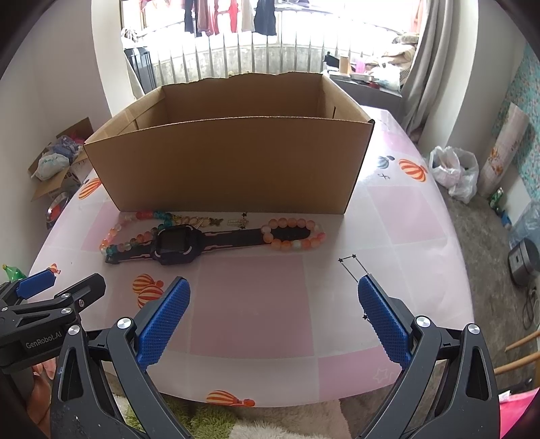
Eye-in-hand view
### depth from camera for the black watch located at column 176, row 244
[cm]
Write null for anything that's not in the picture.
18.3 centimetres

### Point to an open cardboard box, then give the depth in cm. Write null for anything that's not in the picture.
column 233, row 162, 17.8 centimetres

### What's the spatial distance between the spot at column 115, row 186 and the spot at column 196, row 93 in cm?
22.1 centimetres

